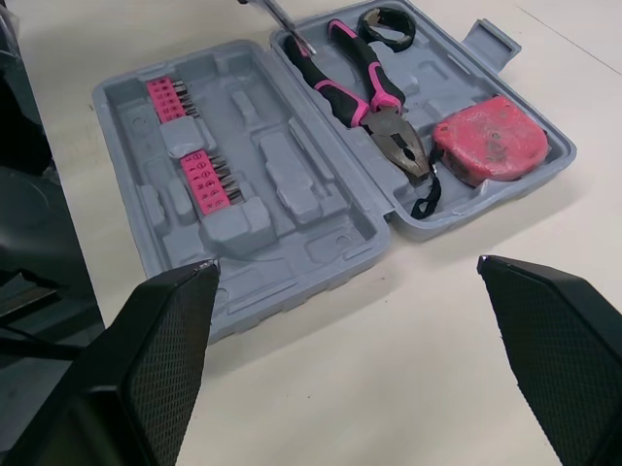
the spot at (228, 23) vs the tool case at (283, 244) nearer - the tool case at (283, 244)
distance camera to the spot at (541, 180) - 21.8cm
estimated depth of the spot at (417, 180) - 22.3cm
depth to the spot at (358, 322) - 19.2cm
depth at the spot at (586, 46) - 32.1cm
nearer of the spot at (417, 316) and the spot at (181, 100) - the spot at (417, 316)
